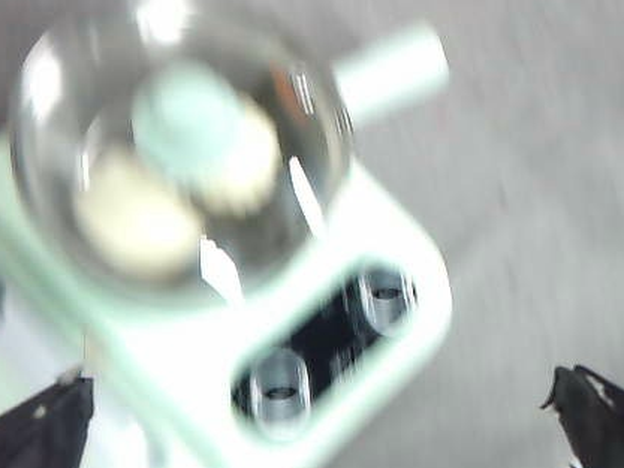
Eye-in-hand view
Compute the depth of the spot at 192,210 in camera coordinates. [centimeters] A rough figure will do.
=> about 32cm
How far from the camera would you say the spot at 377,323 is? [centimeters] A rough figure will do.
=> about 40cm
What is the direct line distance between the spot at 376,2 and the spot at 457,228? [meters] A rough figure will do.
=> about 0.19m
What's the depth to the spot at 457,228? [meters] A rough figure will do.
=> about 0.49m
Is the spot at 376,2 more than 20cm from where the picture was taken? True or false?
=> true
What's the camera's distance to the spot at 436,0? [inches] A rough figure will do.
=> about 21in
